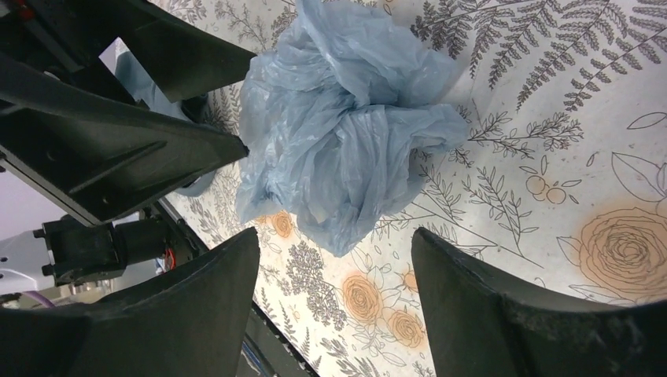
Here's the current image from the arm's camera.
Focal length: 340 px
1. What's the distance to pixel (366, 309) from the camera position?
26.5 centimetres or so.
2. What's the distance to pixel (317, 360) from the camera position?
31.7 centimetres or so.
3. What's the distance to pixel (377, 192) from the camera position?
16.6 centimetres or so.
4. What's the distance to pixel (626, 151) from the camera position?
14.6 centimetres or so.
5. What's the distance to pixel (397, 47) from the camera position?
15.5 centimetres or so.
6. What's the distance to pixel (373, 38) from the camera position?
15.2 centimetres or so.
